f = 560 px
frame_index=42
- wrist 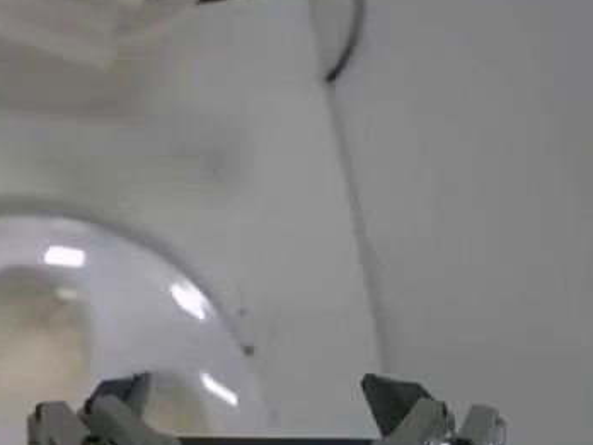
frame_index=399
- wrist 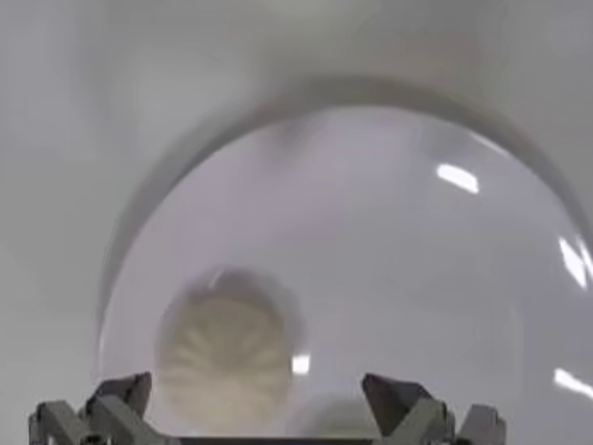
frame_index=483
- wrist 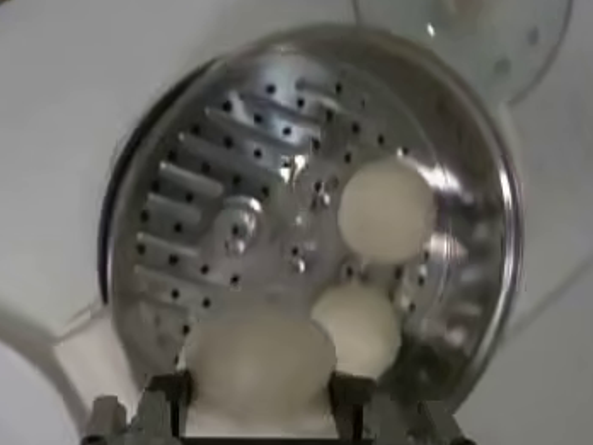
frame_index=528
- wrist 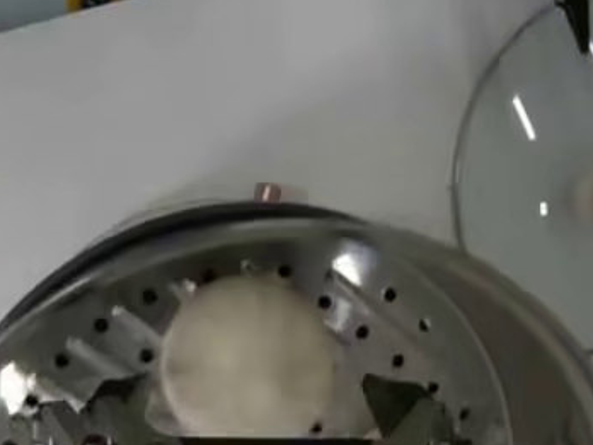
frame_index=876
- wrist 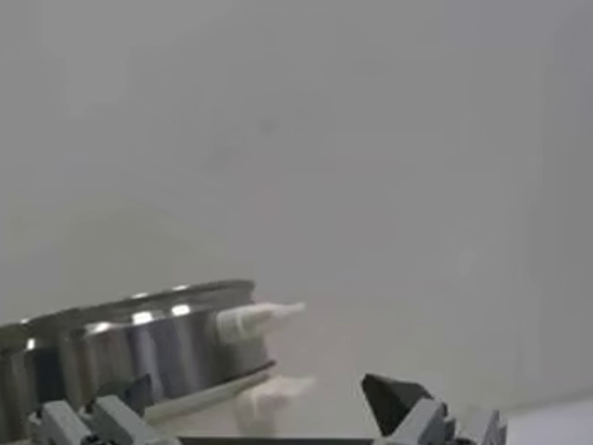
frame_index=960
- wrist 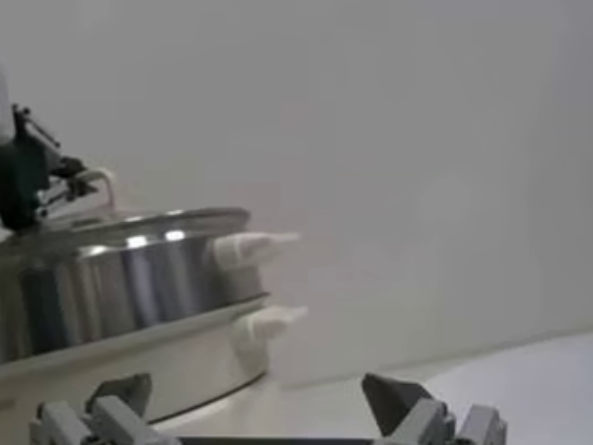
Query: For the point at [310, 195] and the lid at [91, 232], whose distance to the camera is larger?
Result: The point at [310, 195]
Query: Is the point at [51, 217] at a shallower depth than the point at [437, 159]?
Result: Yes
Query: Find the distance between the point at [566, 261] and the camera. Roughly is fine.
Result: Approx. 75 centimeters
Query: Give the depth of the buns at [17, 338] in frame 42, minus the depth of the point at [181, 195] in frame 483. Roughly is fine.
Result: -6 centimeters
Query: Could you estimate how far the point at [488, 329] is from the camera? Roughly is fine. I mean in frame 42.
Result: Approx. 48 centimeters
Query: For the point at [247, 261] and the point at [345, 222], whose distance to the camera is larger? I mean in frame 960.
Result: The point at [345, 222]
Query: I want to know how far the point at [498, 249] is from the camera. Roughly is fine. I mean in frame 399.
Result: Approx. 35 centimeters
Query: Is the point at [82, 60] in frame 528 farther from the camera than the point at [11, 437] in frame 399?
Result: Yes
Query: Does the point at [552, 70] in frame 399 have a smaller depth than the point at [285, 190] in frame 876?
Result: Yes
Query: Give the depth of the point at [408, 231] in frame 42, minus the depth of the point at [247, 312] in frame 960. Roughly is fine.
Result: 9 centimeters
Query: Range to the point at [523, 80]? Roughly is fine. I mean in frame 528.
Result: Approx. 45 centimeters
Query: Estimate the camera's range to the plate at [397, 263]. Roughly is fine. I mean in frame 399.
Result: Approx. 34 centimeters
